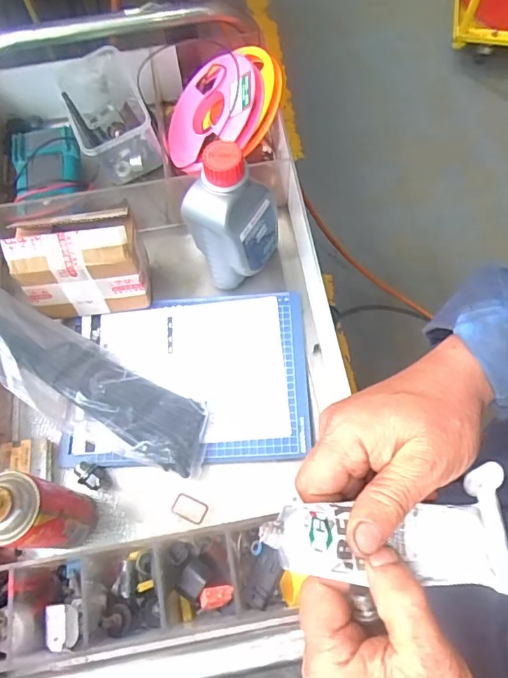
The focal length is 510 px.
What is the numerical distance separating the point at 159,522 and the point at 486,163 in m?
1.57

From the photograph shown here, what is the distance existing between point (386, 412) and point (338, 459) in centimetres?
3.6

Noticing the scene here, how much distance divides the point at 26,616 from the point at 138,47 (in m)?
0.75

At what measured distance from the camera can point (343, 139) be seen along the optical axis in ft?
5.00

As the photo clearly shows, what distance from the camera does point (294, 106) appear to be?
1.73 meters

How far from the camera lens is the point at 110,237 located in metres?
0.59

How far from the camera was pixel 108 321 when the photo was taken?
27.25 inches

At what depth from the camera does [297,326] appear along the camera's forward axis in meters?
0.67

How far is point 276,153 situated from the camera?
81.5cm

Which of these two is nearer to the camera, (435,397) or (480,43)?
(435,397)

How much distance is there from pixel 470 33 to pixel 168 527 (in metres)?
1.81

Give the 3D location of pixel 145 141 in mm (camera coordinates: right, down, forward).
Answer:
(-159, -290, 745)

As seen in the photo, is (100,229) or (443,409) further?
(100,229)

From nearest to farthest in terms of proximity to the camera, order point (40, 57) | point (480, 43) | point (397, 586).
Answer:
point (397, 586) < point (40, 57) < point (480, 43)

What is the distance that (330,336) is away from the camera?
641 millimetres

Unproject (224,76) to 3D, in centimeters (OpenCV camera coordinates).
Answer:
(-4.2, -37.6, 72.9)

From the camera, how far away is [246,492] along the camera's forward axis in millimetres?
612

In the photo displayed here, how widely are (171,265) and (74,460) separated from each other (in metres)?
0.29

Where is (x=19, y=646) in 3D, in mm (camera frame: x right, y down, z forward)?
(-230, 301, 498)

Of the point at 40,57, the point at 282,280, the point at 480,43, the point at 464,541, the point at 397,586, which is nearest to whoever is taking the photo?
the point at 397,586

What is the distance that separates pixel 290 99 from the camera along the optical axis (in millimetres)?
1773

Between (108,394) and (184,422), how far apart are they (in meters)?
0.10

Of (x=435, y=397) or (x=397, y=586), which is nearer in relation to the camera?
(x=397, y=586)
